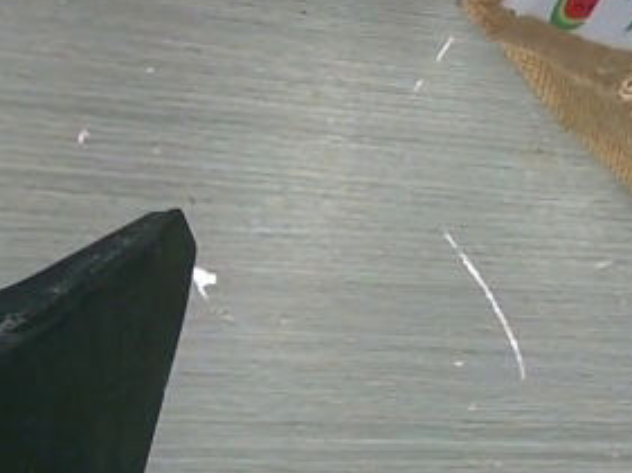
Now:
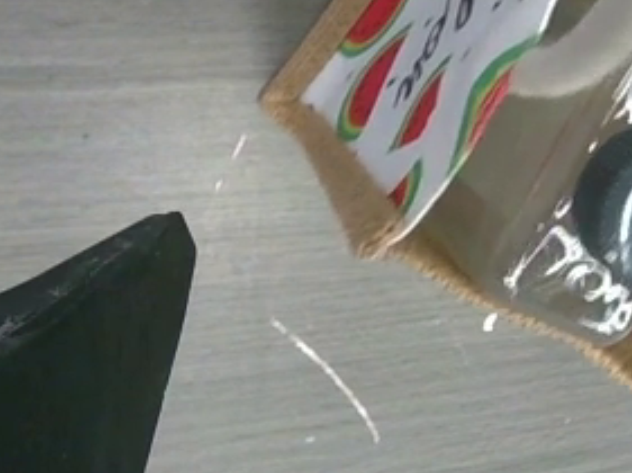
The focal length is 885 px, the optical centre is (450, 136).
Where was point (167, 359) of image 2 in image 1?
on the gripper
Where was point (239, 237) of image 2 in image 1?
[428, 141]
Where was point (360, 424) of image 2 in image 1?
[510, 357]
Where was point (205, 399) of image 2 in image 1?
[367, 302]
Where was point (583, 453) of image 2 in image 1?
out of view
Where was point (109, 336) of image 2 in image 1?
on the gripper
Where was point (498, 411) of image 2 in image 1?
out of view
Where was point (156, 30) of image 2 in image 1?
out of view
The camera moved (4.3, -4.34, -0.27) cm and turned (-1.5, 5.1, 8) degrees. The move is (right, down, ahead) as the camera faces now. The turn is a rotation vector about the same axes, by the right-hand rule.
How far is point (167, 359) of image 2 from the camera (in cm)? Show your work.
In image 1: it moves with the camera, so can't triangulate
Depth ≈ 13.9 cm
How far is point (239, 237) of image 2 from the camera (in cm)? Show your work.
In image 1: (428, 141)
Lens distortion: small
Corrected for the turn = (428, 141) rotated by (1.5, -5.1, -8) degrees = (348, 126)
Parallax in y = 126 − 237 = -111 px
Pixels from centre = 126 − 136 = -10 px
Depth = (focal length × move down − pixels from centre × move ahead) / parallax = (885 × (-4.34) − (-10) × (-0.27)) / (-111) = (-3840.9 − 2.7) / (-111) = -3843.6 / (-111) = 34.6 cm
